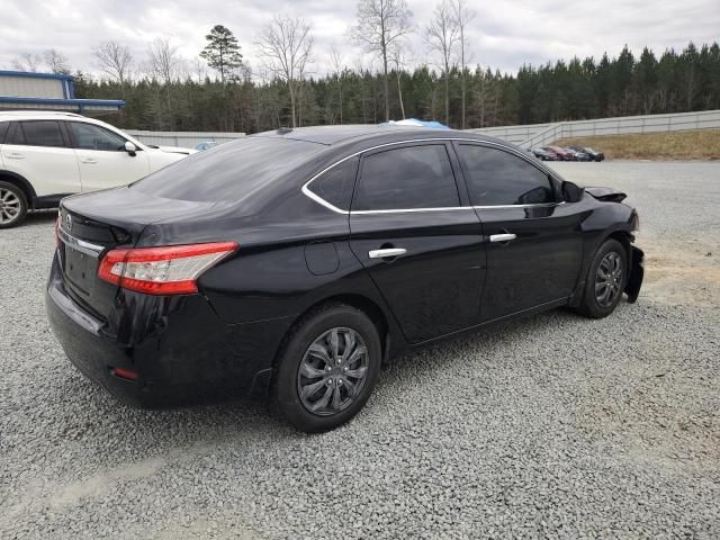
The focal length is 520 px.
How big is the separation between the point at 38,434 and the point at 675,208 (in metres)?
12.3

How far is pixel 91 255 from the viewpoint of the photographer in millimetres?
2580

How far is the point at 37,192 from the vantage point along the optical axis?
855 centimetres

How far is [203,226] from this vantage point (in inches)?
96.7

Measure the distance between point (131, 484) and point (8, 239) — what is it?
7009mm

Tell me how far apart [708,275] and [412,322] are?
478 centimetres

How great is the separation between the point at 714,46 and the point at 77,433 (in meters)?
96.4

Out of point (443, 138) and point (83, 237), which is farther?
point (443, 138)

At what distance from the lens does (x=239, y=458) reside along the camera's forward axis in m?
2.70

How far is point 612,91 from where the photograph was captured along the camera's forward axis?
77250mm

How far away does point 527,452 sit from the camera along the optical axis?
274cm

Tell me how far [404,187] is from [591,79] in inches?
3494

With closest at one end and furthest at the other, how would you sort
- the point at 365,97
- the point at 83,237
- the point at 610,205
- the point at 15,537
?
the point at 15,537, the point at 83,237, the point at 610,205, the point at 365,97

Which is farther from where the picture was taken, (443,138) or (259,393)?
(443,138)

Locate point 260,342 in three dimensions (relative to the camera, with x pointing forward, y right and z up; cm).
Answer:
(257, -49, -36)

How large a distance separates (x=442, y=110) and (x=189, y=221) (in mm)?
79644

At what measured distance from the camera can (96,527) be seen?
2.22m

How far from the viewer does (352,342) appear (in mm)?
2906

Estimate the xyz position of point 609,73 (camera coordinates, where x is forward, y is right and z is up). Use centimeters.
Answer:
(7744, 3681, 2900)

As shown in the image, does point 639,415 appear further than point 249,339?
Yes

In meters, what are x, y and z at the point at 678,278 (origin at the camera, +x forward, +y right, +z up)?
(6.03, 3.67, -0.10)

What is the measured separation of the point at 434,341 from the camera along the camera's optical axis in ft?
11.1

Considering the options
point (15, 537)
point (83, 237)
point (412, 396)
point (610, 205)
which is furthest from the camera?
point (610, 205)
